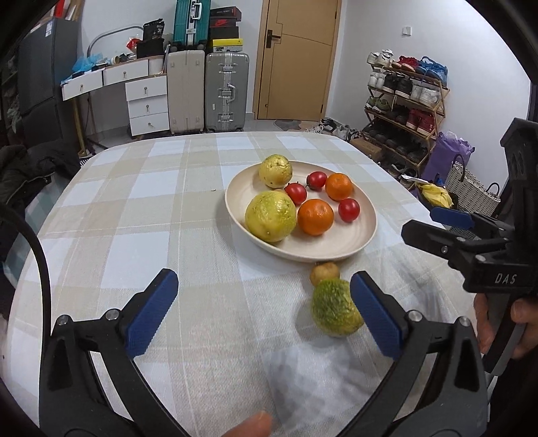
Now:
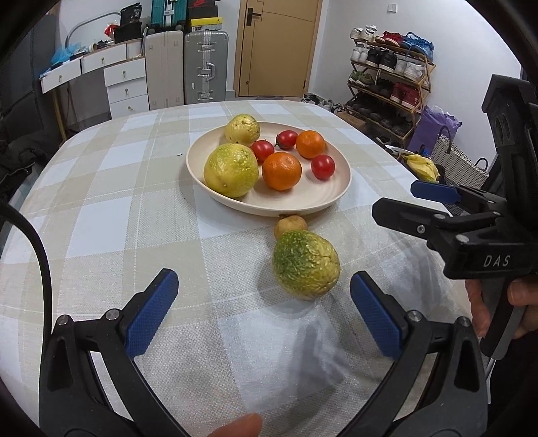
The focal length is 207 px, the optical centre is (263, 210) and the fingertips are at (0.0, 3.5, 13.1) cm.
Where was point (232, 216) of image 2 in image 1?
[270, 260]
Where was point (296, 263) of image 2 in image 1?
[334, 309]
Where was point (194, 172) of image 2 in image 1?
[233, 213]
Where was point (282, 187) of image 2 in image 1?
[316, 233]
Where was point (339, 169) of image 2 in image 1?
[365, 213]
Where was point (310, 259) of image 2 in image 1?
[346, 306]
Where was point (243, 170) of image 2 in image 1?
[285, 220]
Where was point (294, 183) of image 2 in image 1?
[326, 229]
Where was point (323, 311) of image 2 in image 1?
[351, 346]
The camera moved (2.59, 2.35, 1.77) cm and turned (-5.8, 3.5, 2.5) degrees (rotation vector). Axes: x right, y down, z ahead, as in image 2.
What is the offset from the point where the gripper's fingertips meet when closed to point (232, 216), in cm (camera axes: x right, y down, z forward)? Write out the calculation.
Same point in image 1: (270, 260)
Lens distortion: small
Without the rotation = (270, 260) rotated by (5.8, -3.5, -2.5) degrees = (259, 238)
Disparity in x = 259 - 232 = 27 px
Pixels from centre = 259 - 263 = -4 px
Depth = (focal length * move right - pixels from centre * move ahead) / disparity = (207 * 2.59 - (-4) * 1.77) / 27 = (536.13 - (-7.08)) / 27 = 543.21 / 27 = 20.1 cm
Right of the camera = (x - centre x) * depth / focal length = (232 - 263) * 20.1 / 207 = -3.0 cm
Down from the camera = (y - centre y) * depth / focal length = (216 - 210) * 20.1 / 207 = 0.6 cm
From the fingertips = (right, down, depth) - fingertips = (-3.0, 0.6, 20.1) - (0.0, 3.5, 13.1) = (-3.0, -2.9, 7.0) cm
Would closing now pinch that exact spot? no
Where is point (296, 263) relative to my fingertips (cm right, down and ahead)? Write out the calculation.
Same point in image 1: (334, 309)
Lens distortion: too large to triangulate
Estimated depth: about 12.3 cm
Right of the camera = (x - centre x) * depth / focal length = (296 - 263) * 12.3 / 207 = 2.0 cm
Down from the camera = (y - centre y) * depth / focal length = (263 - 210) * 12.3 / 207 = 3.1 cm
From the fingertips = (right, down, depth) - fingertips = (2.0, 3.1, 12.3) - (0.0, 3.5, 13.1) = (2.0, -0.4, -0.8) cm
Would closing now pinch that exact spot? maybe
